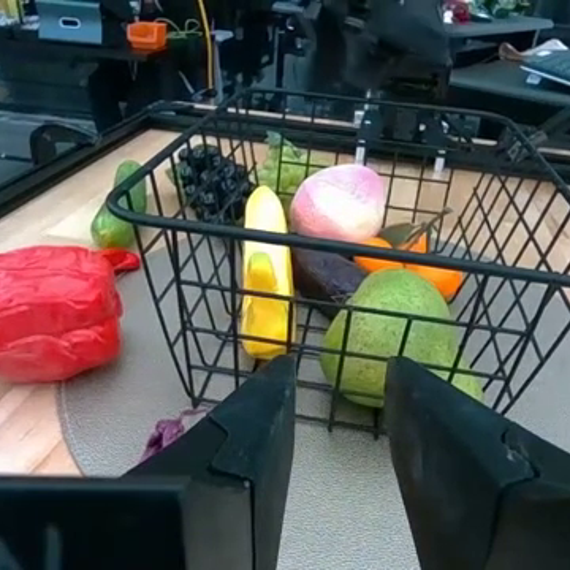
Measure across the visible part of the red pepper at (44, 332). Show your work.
True size ≈ 8.0 cm
Opposite edges: (44, 246), (44, 380)
Size in the image = 380 - 246 = 134 px
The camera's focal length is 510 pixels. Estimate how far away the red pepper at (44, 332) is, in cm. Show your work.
Depth = focal length * true size / size in the image = 510 * 8.0 / 134 = 30.4 cm
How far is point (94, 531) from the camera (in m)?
0.035
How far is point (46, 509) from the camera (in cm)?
3.4
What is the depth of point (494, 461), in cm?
6.2
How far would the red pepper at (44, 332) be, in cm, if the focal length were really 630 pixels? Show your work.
Depth = focal length * true size / size in the image = 630 * 8.0 / 134 = 37.6 cm
